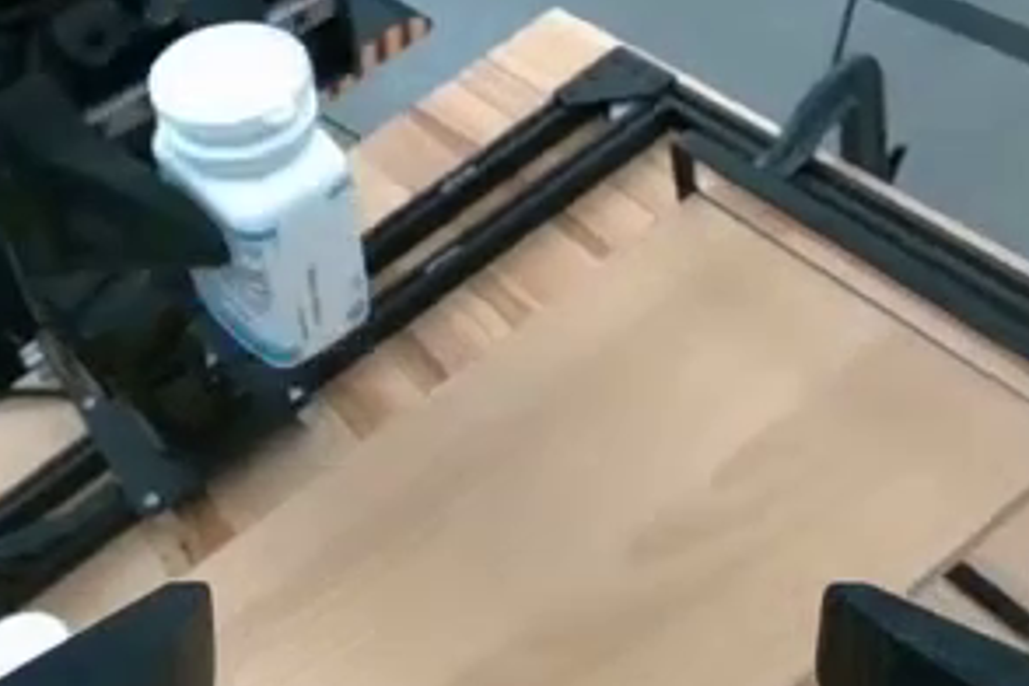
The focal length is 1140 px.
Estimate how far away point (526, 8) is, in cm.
234.1
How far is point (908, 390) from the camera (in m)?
0.418
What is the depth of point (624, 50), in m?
0.784
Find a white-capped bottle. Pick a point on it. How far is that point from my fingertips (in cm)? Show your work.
Where the fingertips would meet: at (531, 626), depth ≈ 10.9 cm
White-capped bottle: at (246, 155), depth ≈ 27.8 cm
Forward = object depth − fingertip depth = 27.8 − 10.9 = 16.9 cm
Right of the fingertips ≈ -5.3 cm
Down from the fingertips ≈ -8.6 cm
Straight-line distance = √(forward² + right² + down²) = √(16.9² + (-5.3)² + (-8.6)²) = 19.7 cm
